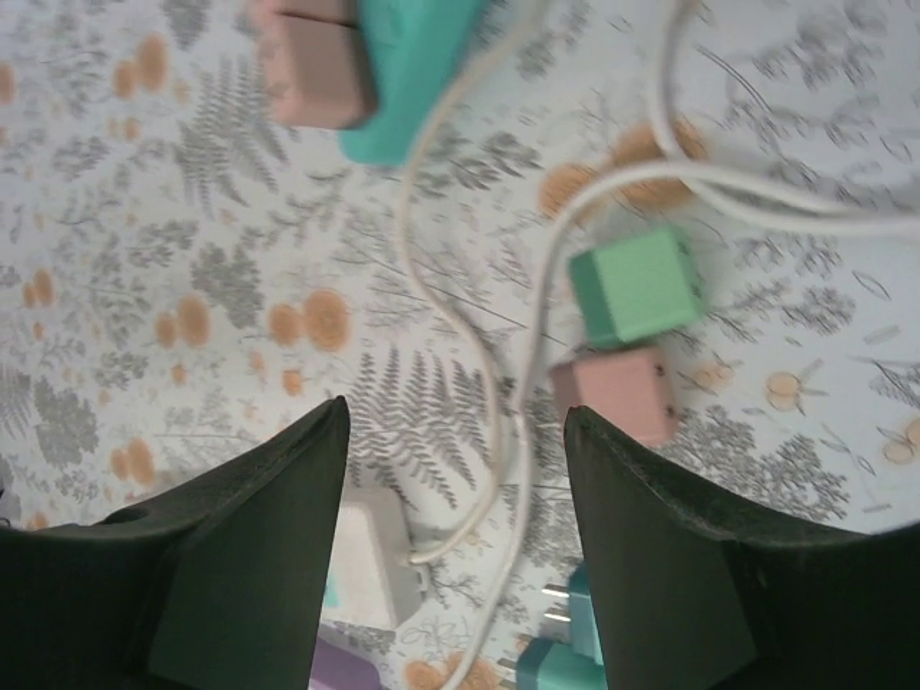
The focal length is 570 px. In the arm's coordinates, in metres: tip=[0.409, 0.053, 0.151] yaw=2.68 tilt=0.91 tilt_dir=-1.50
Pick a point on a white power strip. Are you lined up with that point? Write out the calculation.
White power strip: pixel (371, 585)
Going straight down, the gripper lands at: (599, 363)
Error right in the picture ≈ -0.133 m
Error up in the picture ≈ -0.142 m
Picture right, in the arm's axes = (cos(yaw), sin(yaw)) = (cos(2.68), sin(2.68)) = (-0.895, 0.445)
Picture up, in the arm's axes = (-sin(yaw), cos(yaw)) = (-0.445, -0.895)
Move = error right × picture right + error up × picture up = -0.133 × (-0.895, 0.445) + (-0.142) × (-0.445, -0.895) = (0.182, 0.068) m
Target = tip + move = (0.409, 0.053) + (0.182, 0.068) = (0.591, 0.121) m
Length of the move = √(0.182² + 0.068²) = 0.194 m
Lined up (within 0.02 m)? 0.194 ≥ 0.02, so no
